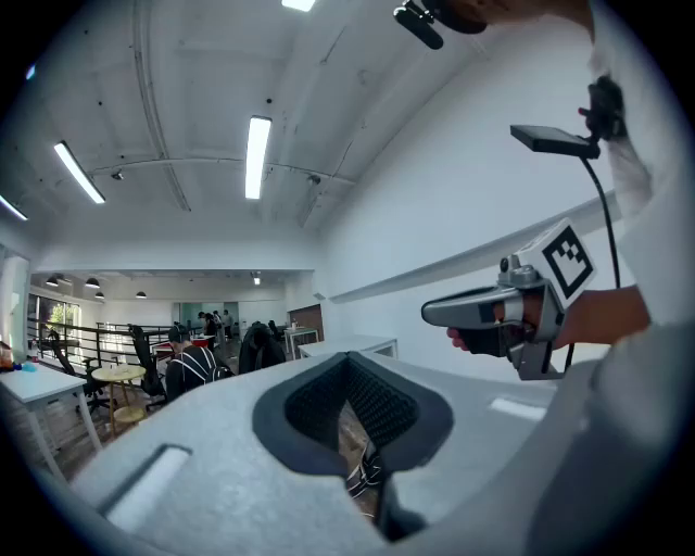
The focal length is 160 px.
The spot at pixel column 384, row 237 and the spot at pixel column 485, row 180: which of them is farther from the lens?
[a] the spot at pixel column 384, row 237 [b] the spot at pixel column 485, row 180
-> a
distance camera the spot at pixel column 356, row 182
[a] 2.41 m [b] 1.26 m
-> a
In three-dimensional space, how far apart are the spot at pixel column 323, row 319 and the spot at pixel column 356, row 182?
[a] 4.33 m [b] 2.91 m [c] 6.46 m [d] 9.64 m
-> b
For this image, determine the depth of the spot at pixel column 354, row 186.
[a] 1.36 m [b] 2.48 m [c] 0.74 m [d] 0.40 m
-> b
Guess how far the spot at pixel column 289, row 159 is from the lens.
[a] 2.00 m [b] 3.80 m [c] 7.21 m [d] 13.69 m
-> a
